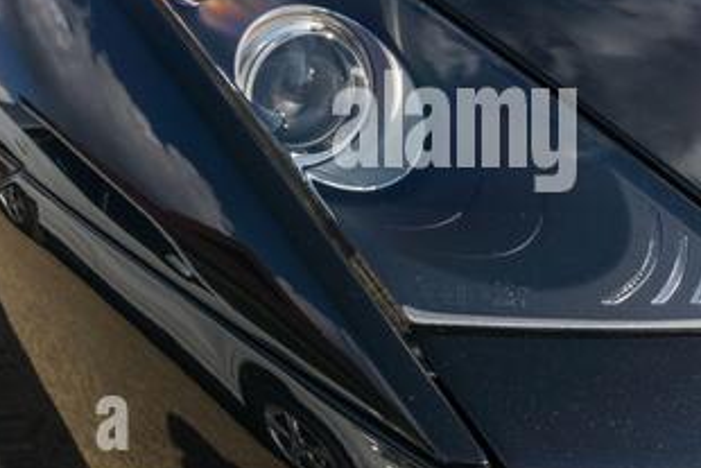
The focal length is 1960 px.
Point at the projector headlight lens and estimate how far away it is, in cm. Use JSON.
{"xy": [304, 78], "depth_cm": 118.6}
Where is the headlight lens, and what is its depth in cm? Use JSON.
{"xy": [455, 209], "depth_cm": 113.5}
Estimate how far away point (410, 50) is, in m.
1.200
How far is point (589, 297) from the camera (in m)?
1.105
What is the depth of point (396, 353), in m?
1.055
